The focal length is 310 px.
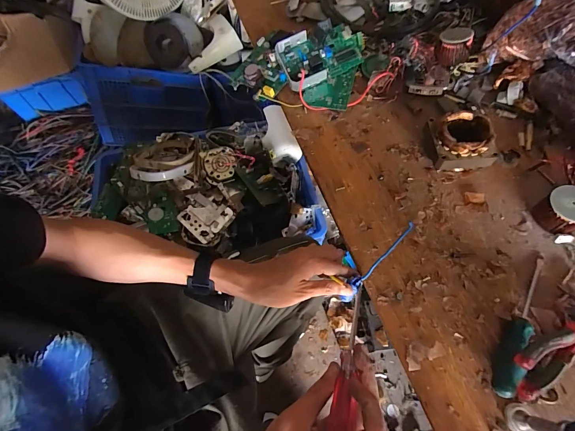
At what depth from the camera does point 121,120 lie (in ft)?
4.271

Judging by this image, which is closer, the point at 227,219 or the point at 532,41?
the point at 532,41

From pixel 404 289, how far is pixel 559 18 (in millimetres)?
449

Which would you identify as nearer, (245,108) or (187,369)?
(187,369)

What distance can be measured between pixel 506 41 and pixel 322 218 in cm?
52.9

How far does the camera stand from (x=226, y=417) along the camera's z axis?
1.504 feet

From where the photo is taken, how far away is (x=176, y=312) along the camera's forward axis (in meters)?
0.533

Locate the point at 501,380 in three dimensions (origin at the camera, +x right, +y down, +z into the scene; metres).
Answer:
(0.219, 0.169, 0.319)

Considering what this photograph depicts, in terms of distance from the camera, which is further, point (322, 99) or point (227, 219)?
point (227, 219)

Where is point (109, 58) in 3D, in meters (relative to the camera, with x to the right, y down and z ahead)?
(-0.635, -0.561, 1.117)

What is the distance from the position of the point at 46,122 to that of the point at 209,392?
5.569 feet

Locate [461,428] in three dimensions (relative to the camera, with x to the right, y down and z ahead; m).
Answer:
(0.180, 0.222, 0.325)

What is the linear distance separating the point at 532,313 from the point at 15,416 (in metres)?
0.521

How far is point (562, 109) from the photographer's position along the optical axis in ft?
1.536

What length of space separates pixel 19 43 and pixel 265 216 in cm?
129.0

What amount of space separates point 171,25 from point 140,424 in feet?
4.040

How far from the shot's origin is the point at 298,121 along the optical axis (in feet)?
1.777

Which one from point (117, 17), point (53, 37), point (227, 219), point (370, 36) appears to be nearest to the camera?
point (370, 36)

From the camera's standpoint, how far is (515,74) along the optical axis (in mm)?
515

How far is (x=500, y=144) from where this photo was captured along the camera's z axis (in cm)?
49.5

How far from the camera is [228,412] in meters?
0.463

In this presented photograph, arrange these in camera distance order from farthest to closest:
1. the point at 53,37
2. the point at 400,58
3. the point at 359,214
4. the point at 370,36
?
the point at 53,37
the point at 370,36
the point at 400,58
the point at 359,214

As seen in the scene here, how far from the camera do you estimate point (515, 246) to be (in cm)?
41.2
